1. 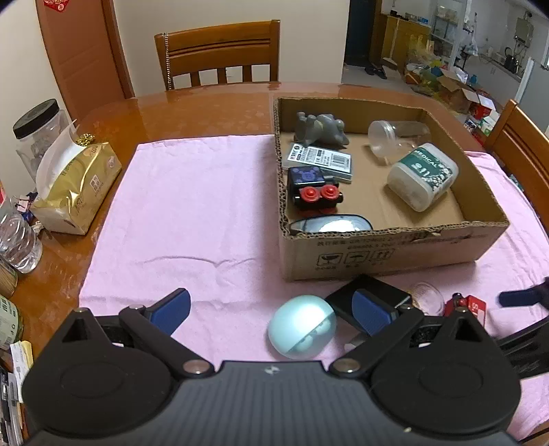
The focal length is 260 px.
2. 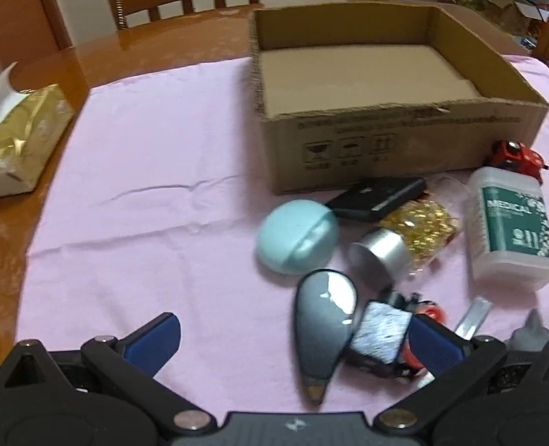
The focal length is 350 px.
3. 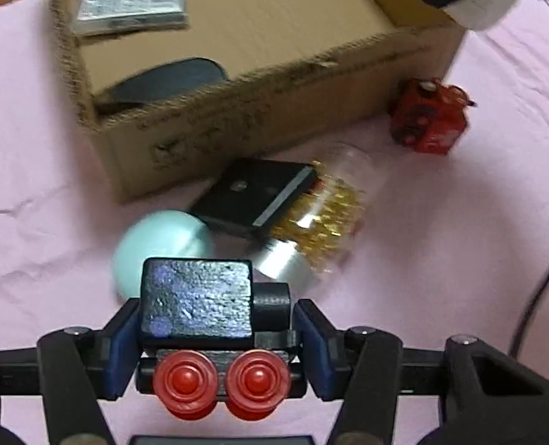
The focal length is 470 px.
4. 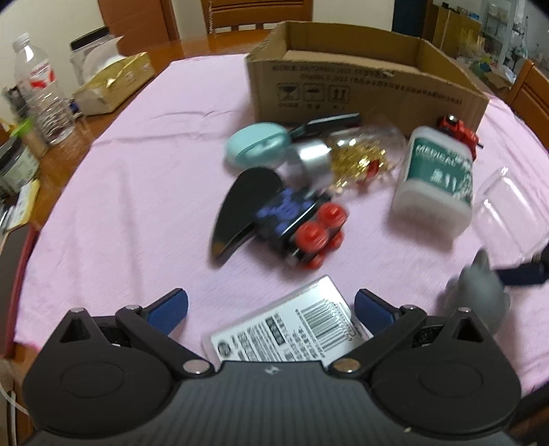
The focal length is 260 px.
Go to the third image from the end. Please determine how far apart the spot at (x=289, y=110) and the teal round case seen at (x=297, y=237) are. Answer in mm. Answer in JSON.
{"result_mm": 147}

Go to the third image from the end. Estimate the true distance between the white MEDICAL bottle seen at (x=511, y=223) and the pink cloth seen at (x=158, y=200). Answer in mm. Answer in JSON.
{"result_mm": 276}

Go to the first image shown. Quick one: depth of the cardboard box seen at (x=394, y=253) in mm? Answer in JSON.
{"result_mm": 209}

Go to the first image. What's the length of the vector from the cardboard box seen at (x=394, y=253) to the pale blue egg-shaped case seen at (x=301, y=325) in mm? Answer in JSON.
{"result_mm": 103}

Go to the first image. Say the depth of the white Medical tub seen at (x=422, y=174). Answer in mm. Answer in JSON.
{"result_mm": 249}

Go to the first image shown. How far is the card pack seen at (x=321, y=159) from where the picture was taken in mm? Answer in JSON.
{"result_mm": 307}

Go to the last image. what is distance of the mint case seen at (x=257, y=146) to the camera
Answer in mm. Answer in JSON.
{"result_mm": 210}

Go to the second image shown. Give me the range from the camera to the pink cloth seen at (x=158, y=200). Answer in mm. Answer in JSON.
{"result_mm": 289}

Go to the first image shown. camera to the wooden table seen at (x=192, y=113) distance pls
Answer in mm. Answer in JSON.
{"result_mm": 447}

